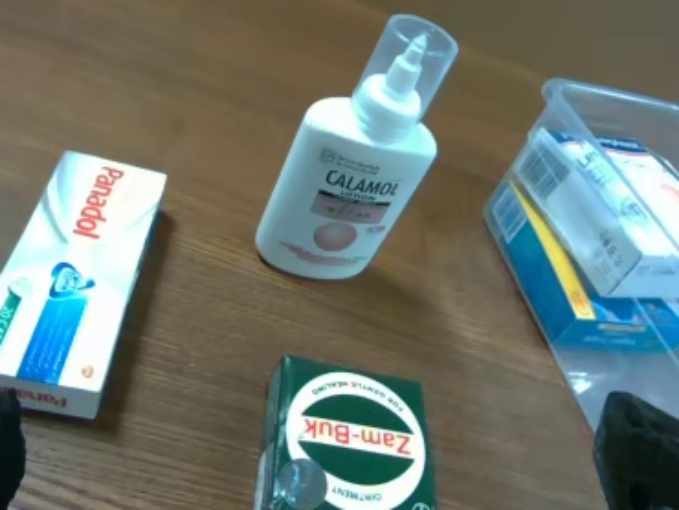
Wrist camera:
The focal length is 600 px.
real distance the small dark green Zam-Buk box at (345, 474) to the small white bottle at (362, 153) - 12.5 centimeters.
gripper opening for the small white bottle - 6.0 centimeters.
the small white bottle vs the small dark green Zam-Buk box nearer - The small dark green Zam-Buk box.
